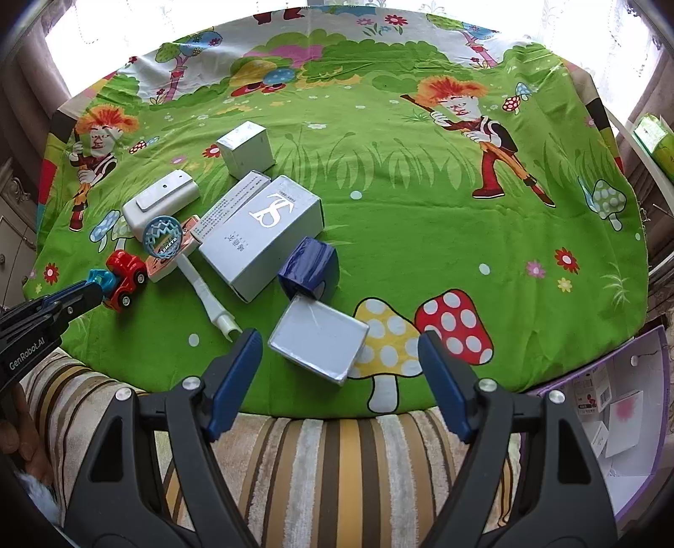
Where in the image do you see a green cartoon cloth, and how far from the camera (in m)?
(401,237), 0.198 m

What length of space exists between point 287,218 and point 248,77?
0.373 metres

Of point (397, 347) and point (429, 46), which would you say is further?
point (429, 46)

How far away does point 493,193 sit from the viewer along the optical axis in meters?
0.219

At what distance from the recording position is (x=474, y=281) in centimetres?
17.7

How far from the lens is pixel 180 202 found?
214mm

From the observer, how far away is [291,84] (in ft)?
1.138

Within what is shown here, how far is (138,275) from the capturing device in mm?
179

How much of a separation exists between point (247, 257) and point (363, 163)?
149mm

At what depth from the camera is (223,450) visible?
9.7cm

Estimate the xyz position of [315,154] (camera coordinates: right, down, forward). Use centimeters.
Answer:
(-2.7, -11.1, 25.1)

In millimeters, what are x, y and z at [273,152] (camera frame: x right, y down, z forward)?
(-73, -117, 255)

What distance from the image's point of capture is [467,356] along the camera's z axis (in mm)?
152

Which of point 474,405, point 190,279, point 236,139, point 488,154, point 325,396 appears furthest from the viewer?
point 488,154

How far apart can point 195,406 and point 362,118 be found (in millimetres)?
323

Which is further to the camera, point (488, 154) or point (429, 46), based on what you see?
point (429, 46)

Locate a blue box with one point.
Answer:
(309, 267)

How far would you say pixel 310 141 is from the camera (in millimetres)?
262

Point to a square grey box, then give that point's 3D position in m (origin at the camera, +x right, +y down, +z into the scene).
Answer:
[316, 337], at (-0.012, 0.037, 0.124)

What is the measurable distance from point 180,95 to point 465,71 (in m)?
0.510

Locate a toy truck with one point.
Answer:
[124, 276]
